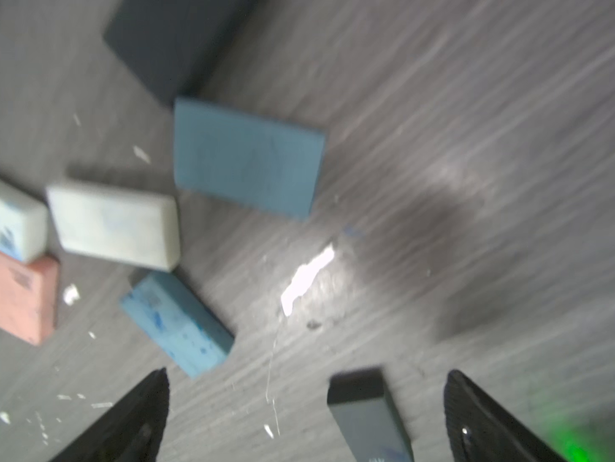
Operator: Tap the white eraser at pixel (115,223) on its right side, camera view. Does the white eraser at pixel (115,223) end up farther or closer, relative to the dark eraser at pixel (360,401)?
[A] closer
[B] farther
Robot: [B] farther
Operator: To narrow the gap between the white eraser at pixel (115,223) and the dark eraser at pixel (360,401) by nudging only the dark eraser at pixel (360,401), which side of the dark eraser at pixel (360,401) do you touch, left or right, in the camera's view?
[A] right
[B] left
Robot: [A] right
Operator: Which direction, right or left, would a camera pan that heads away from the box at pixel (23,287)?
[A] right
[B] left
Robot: [A] right
